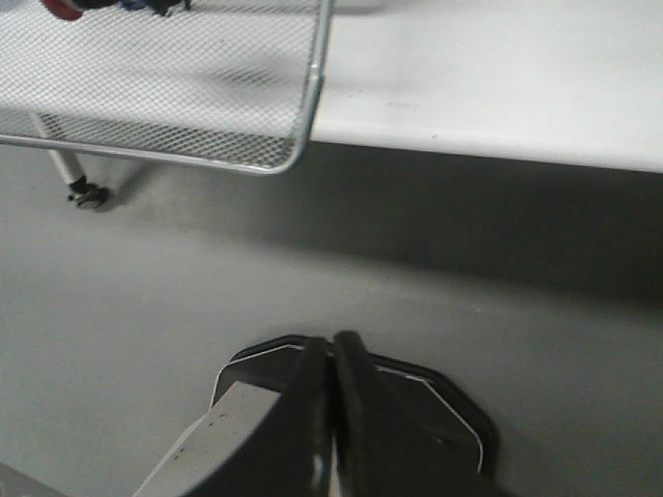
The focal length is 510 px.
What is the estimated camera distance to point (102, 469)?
113.5 cm

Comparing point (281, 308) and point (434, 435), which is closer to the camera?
point (434, 435)

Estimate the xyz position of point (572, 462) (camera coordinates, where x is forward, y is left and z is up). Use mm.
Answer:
(855, -396, -376)

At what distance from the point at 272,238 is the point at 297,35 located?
0.716 m

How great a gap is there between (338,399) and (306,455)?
2.2cm

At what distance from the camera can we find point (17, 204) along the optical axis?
125.4cm

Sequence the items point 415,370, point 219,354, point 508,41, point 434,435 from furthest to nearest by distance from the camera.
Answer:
point 219,354
point 415,370
point 434,435
point 508,41

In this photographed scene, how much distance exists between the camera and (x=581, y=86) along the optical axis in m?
0.302

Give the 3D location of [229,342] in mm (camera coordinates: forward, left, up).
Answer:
(1049, 219, -216)

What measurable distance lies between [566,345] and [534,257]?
0.159 m

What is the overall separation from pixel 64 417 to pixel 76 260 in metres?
0.360

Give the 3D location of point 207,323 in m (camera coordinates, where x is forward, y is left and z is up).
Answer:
(1.068, 0.269, -0.181)

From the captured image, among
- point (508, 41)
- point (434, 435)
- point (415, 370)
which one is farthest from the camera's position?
point (415, 370)

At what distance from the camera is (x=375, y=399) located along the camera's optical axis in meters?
0.084

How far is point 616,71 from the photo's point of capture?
0.979 feet

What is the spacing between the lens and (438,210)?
3.179ft

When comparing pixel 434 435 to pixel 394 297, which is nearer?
pixel 434 435

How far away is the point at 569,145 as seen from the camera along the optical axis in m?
0.297

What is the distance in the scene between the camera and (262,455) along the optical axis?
0.228 feet

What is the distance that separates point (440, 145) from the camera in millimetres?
318

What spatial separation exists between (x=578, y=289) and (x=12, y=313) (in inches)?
49.05

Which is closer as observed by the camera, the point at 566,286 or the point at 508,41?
the point at 508,41

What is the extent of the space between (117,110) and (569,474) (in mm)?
877
